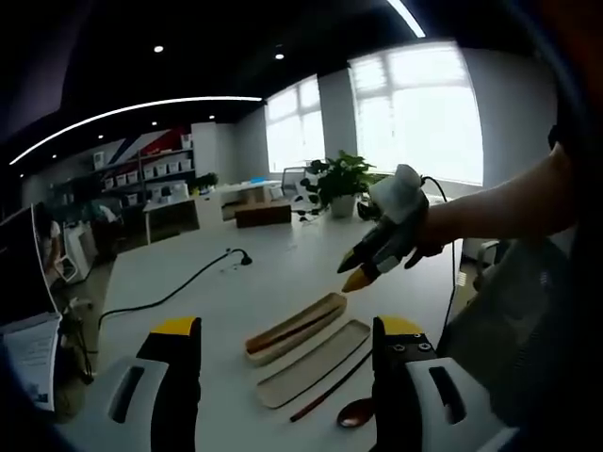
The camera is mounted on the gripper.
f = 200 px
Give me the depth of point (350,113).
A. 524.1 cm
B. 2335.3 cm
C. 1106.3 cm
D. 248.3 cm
D
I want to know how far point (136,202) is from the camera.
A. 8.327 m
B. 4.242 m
B
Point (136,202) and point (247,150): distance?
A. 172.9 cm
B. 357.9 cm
B
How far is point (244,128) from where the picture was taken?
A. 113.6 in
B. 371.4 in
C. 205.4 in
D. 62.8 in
C
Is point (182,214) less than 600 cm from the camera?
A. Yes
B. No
A
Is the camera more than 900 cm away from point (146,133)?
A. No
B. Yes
A
